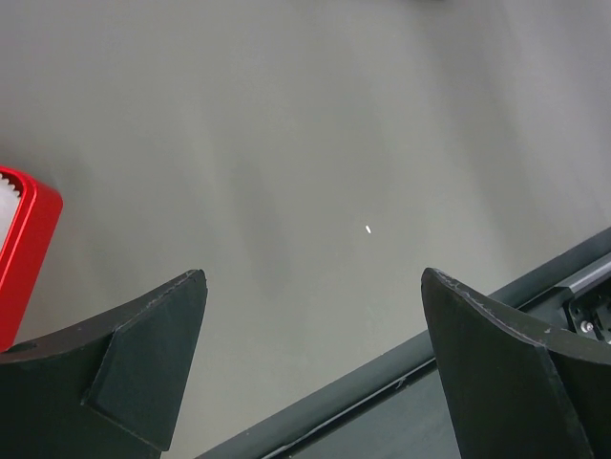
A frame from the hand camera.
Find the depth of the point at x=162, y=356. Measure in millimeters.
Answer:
108 millimeters
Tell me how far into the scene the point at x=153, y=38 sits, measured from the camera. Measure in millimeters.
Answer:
314 millimeters
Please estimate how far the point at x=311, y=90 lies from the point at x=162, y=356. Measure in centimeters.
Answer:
30.5 centimeters
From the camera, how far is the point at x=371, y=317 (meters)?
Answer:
0.361 meters
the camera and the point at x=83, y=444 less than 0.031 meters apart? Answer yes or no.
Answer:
no
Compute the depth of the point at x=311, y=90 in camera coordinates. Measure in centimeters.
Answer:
35.7 centimeters
